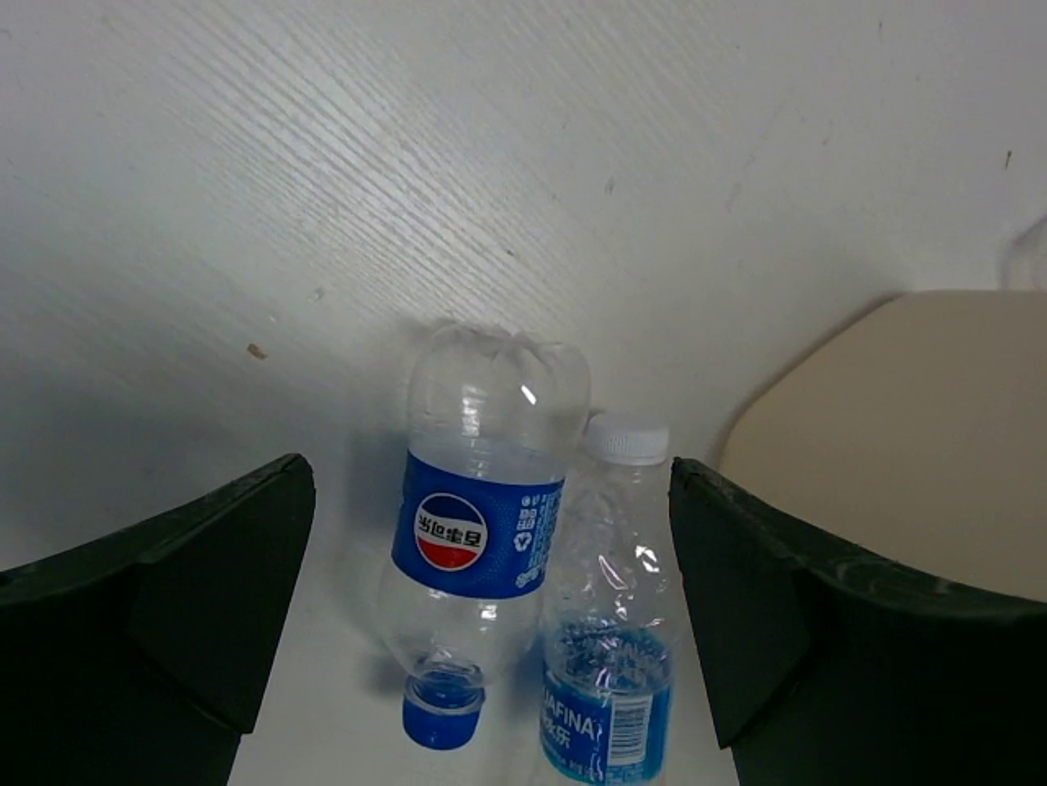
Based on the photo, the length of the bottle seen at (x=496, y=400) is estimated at 16.0 cm.
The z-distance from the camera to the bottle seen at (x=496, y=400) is 26.1 cm.
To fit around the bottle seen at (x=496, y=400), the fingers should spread 5.3 cm.
